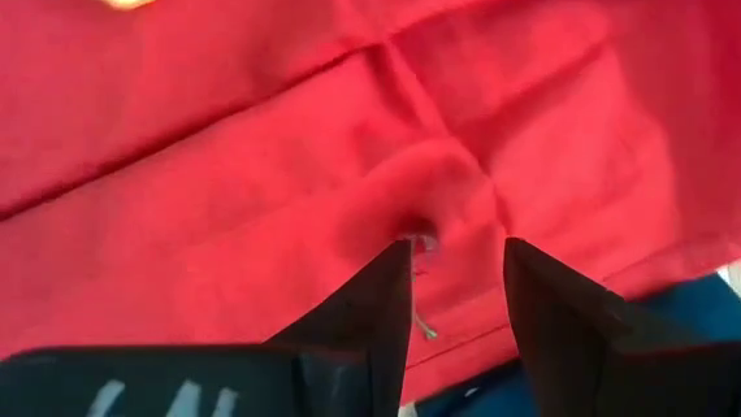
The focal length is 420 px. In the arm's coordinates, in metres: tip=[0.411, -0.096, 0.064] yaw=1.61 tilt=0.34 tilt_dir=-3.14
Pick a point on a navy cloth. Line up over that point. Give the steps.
Navy cloth: at (703, 304)
Where the gripper would land: (448, 226)
Gap right in the picture: about 0.104 m
Gap up in the picture: about -0.032 m
Picture right, in the arm's axes = (cos(yaw), sin(yaw)) = (cos(1.61), sin(1.61)) = (-0.039, 0.999)
Picture up, in the arm's axes = (-sin(yaw), cos(yaw)) = (-0.999, -0.039)
Move = gap right * picture right + gap up * picture up = 0.104 * (-0.039, 0.999) + (-0.032) * (-0.999, -0.039) = (0.028, 0.105) m
Goal = tip + move = (0.411, -0.096) + (0.028, 0.105) = (0.439, 0.009) m
Distance to move = sqrt(0.028^2 + 0.105^2) = 0.109 m
Lined up to begin with (within 0.02 m)? 0.109 >= 0.02, so no
